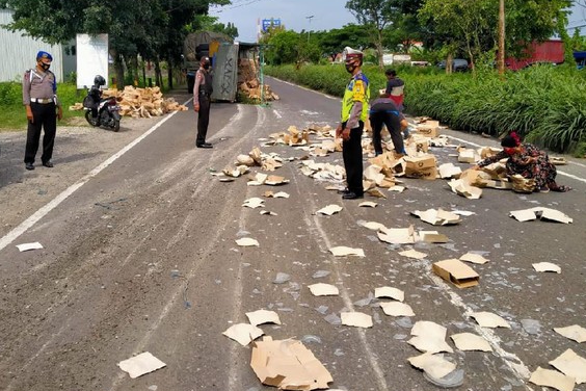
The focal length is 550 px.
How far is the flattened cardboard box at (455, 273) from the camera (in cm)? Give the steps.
Edges: (435, 262), (478, 283)
True size ≈ 37.1 cm
Size in the image = √((478 - 435)² + (283 - 262)²) = 48 px
Distance from the camera = focal length · true size / size in the image = 550 · 37.1 / 48 = 425.1 cm
